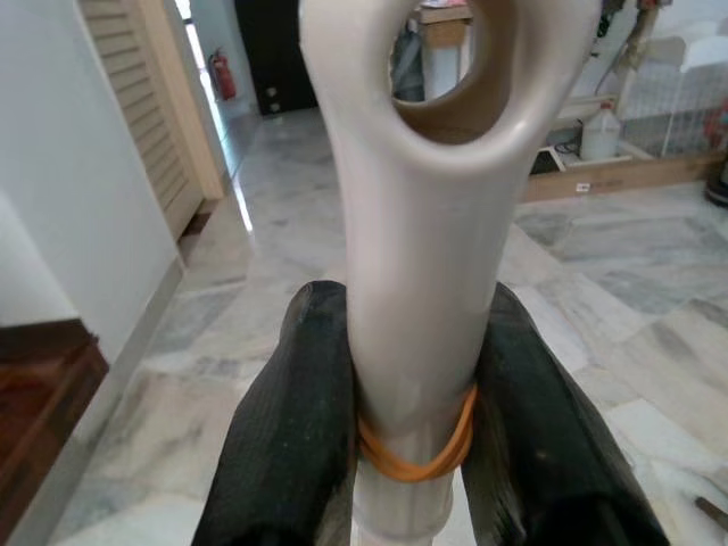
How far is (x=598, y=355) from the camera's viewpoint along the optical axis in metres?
1.086

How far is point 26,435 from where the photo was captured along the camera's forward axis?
85.8 cm

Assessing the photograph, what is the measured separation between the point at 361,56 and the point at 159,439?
1.131 metres

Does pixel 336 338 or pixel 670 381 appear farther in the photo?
pixel 670 381

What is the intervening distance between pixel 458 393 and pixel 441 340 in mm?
11

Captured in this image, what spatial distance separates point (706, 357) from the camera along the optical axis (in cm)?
104.4

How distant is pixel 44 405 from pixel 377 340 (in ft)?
3.588

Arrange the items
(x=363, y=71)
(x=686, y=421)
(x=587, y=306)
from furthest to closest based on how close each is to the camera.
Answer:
(x=587, y=306) > (x=686, y=421) > (x=363, y=71)

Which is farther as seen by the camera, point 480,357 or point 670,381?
point 670,381

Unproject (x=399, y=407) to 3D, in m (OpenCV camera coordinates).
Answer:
(0.005, 0.020, 0.068)

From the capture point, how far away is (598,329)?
3.809 ft

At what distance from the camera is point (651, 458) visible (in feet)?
2.840

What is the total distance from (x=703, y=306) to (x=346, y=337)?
4.637 feet

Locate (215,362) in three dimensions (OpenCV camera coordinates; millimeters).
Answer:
(-403, 238, 1219)

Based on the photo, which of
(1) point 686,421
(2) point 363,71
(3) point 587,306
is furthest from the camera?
(3) point 587,306

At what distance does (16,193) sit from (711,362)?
1.513 metres

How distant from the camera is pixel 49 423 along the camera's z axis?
903mm

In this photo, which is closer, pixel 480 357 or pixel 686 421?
pixel 480 357

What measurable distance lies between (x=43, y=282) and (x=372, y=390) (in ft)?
3.827

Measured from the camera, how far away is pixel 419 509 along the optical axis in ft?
0.297

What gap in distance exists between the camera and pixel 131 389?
3.820 feet

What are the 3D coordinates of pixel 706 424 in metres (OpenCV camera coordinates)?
(0.662, 0.301, 0.908)

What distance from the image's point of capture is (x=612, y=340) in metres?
1.121
